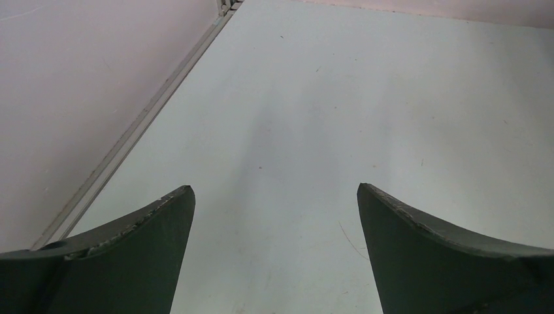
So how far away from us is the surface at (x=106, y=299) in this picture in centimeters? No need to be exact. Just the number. 7
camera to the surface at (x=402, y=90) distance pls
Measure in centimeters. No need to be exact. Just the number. 35
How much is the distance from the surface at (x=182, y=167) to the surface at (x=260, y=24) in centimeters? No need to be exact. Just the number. 28
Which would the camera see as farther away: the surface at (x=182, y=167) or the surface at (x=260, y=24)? surface at (x=260, y=24)
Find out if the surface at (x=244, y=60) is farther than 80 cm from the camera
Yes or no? No.
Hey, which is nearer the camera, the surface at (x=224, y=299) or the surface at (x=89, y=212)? surface at (x=224, y=299)
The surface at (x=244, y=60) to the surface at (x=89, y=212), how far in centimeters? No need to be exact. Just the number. 26
